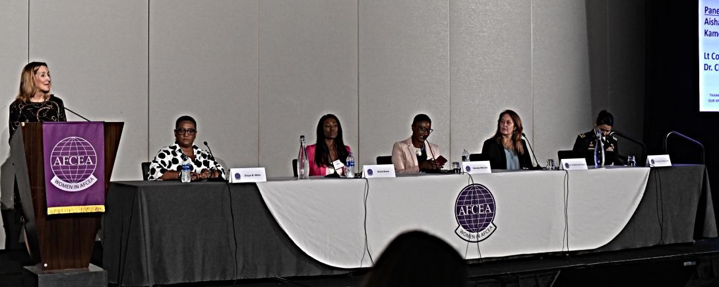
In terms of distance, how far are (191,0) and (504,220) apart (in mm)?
3277

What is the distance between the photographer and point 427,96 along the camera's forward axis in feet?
24.5

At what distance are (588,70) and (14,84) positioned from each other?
5590 millimetres

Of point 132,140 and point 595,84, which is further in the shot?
point 595,84

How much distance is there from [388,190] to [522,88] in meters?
3.92

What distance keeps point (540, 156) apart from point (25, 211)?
5632 mm

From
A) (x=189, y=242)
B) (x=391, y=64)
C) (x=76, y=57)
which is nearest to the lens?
(x=189, y=242)

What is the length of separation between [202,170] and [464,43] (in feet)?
13.1

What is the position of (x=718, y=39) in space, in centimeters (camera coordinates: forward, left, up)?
(739, -344, 100)

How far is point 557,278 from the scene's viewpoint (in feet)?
14.6

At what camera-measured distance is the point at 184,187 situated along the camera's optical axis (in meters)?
3.94

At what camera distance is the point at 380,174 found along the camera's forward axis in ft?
14.5

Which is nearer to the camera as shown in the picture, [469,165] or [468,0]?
[469,165]

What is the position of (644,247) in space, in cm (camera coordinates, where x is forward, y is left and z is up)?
(532, -197, -72)

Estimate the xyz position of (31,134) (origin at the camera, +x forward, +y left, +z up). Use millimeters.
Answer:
(3299, 1403, 37)

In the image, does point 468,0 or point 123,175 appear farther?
point 468,0

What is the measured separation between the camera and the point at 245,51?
21.6ft

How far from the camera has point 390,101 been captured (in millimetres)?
7270

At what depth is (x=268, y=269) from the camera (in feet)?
13.6

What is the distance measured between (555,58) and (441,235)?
4081 mm

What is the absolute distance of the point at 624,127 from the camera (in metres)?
8.28

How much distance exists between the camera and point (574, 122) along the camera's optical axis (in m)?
8.16

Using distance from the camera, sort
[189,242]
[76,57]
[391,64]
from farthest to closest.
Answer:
[391,64], [76,57], [189,242]
